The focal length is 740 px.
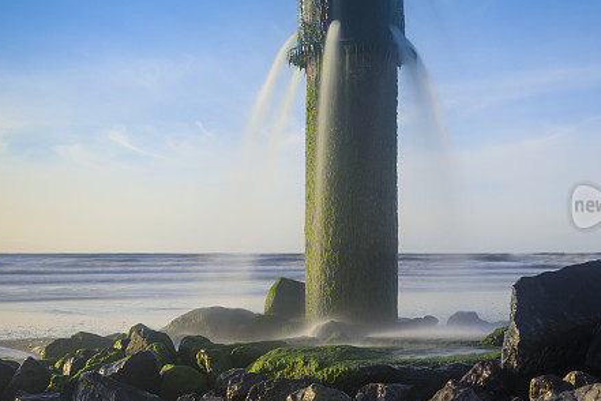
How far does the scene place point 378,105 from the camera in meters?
7.36

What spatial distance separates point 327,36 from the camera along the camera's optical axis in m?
7.51

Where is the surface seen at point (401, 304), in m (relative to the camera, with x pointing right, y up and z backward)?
(2.61, -2.68, -18.96)

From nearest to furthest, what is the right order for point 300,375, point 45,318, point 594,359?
point 594,359, point 300,375, point 45,318

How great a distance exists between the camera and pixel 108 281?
32.8 m

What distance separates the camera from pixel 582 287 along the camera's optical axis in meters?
4.71

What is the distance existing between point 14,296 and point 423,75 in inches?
802

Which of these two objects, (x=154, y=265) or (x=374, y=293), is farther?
(x=154, y=265)

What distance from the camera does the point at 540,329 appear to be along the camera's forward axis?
4.49 m

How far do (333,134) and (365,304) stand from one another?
5.75 ft

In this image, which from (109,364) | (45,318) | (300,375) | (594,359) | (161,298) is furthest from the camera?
(161,298)

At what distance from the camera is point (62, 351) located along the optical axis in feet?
29.2

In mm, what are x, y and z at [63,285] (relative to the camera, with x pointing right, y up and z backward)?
(-9541, -3432, -30188)

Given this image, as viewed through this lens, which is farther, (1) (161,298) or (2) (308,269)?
(1) (161,298)

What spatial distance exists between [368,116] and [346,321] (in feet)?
6.79

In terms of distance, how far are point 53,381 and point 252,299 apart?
15918 millimetres

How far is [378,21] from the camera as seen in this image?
7.45m

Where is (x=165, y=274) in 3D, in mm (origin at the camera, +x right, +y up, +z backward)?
(-6954, -3837, -38514)

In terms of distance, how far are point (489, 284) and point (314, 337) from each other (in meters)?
22.7

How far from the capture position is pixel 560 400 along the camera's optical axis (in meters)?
3.67

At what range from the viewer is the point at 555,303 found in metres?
4.60

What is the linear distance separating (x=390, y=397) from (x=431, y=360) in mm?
656

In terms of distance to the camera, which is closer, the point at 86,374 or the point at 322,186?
the point at 86,374
